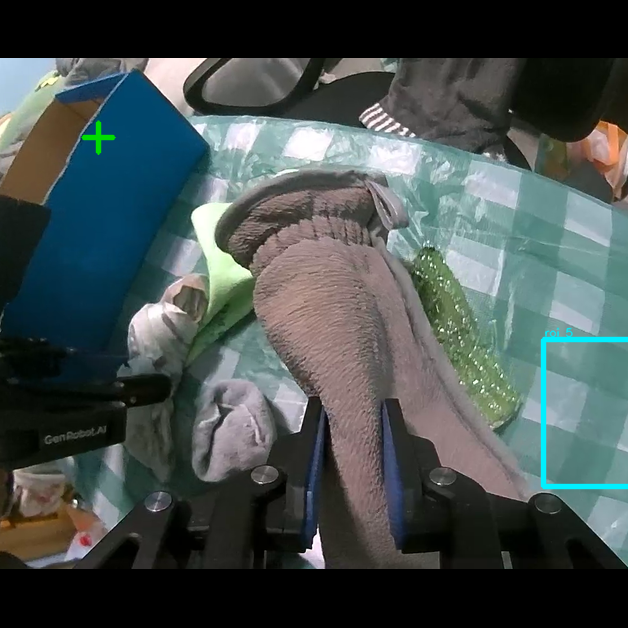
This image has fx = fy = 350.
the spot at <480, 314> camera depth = 179 mm
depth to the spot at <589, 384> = 148 mm
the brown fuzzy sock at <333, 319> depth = 123 mm
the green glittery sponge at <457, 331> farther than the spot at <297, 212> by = 24 mm
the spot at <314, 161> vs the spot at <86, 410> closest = the spot at <86, 410>
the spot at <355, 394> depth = 114 mm
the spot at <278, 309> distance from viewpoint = 130 mm
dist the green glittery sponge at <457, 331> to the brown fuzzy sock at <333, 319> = 81 mm
